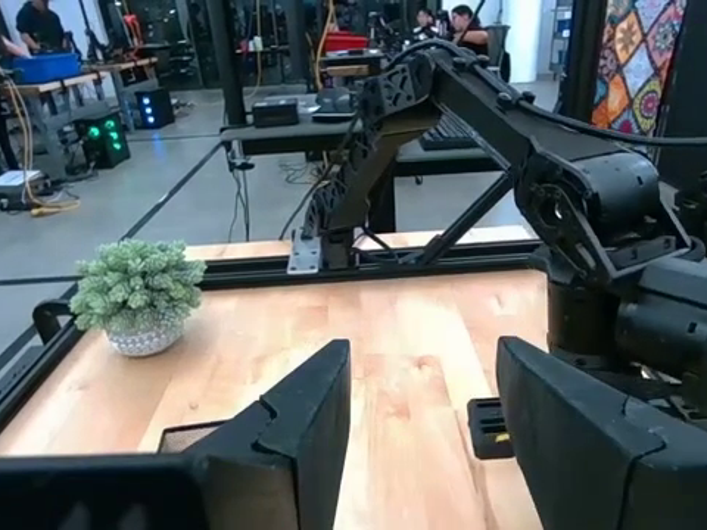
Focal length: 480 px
The direct distance between the surface at [335, 449] and the surface at [448, 273] works out to 0.715 m.
The range offset of the surface at [24, 323] beyond the surface at [335, 449] is 2.372 m.
The surface at [561, 265] and the surface at [24, 323] sit about 2.804 m from each other.
By my estimate, the surface at [604, 256] is 0.266 m from the camera.
Of the surface at [561, 265] and the surface at [249, 443], the more remote from the camera is the surface at [561, 265].
The surface at [358, 274] appears at a camera distance of 0.779 m.
